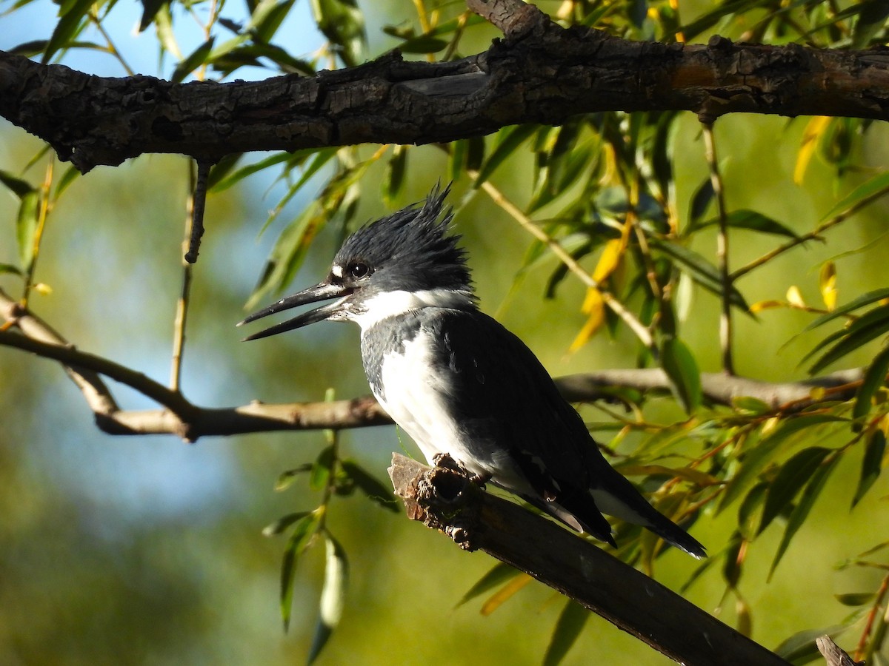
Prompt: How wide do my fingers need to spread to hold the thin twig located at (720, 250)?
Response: 6 mm

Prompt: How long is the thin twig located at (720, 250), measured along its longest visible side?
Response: 150 mm

